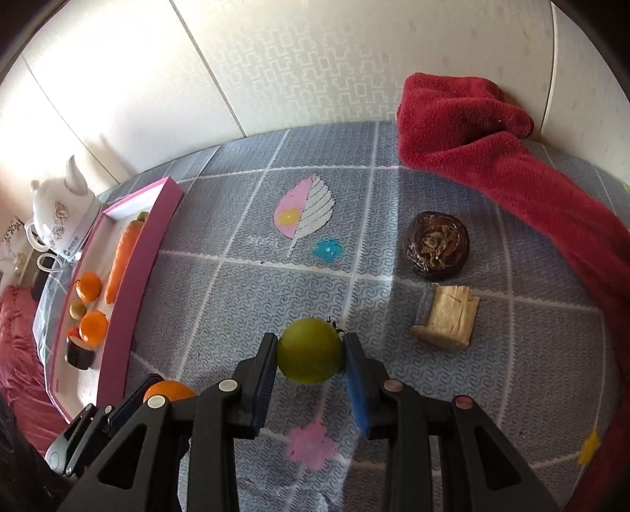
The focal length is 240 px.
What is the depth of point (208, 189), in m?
0.242
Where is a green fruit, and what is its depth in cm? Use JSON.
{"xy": [309, 345], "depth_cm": 10.2}
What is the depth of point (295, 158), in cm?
22.2
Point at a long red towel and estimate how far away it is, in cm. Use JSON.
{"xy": [458, 130], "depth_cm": 12.2}
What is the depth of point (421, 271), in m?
0.125
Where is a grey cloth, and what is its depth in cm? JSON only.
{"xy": [226, 279], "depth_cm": 17.4}
